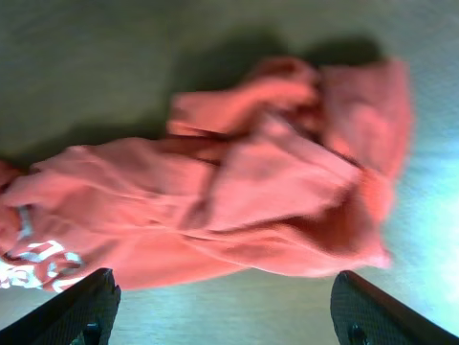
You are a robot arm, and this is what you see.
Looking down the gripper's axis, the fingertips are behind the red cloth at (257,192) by 3.7 inches.
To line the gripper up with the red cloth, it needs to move 0.8 inches to the right.
